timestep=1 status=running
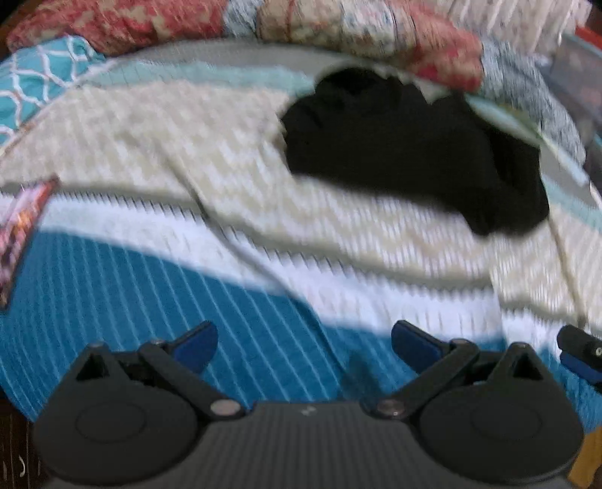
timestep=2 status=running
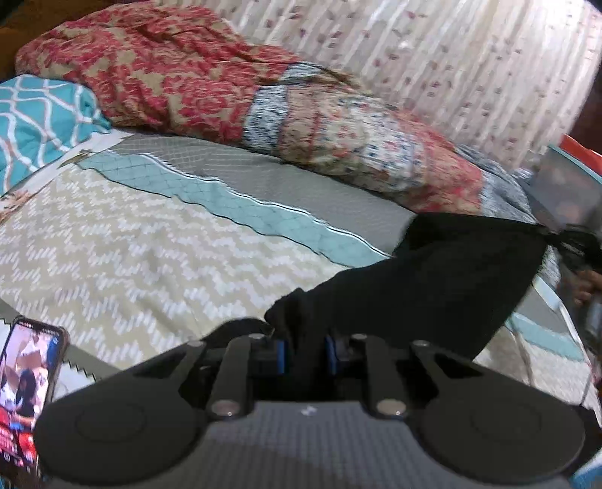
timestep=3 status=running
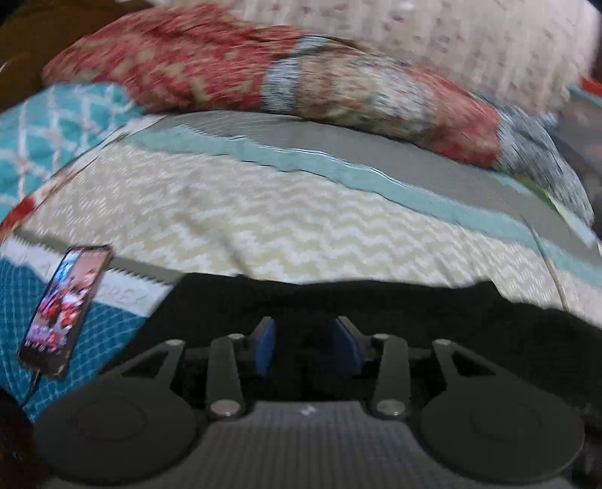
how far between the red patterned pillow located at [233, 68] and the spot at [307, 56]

26 cm.

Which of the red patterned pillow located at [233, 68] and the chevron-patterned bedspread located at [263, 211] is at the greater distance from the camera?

The red patterned pillow.

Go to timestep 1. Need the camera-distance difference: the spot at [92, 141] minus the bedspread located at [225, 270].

4 cm.

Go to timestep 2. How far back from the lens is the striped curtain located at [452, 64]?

89 cm.

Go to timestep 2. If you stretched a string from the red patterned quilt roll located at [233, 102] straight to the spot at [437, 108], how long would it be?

100 cm.

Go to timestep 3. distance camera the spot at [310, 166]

45 cm.

